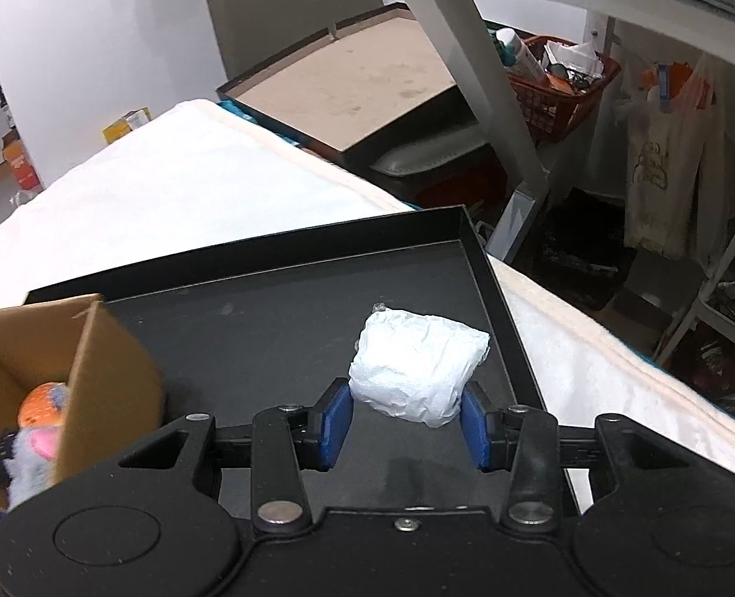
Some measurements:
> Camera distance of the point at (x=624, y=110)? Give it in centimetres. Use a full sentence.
The z-distance from the camera to the point at (x=624, y=110) is 44.0 centimetres.
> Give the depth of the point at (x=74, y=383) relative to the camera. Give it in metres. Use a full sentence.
The z-distance from the camera to the point at (x=74, y=383) is 0.158 metres.
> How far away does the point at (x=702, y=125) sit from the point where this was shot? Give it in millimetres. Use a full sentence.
Seen from the camera, the point at (x=702, y=125) lies at a depth of 340 millimetres.
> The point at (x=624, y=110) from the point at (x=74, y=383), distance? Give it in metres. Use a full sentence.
The vector from the point at (x=624, y=110) to the point at (x=74, y=383) has a length of 0.610 metres.
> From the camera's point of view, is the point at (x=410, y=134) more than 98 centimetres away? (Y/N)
N
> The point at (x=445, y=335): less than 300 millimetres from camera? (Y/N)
Y
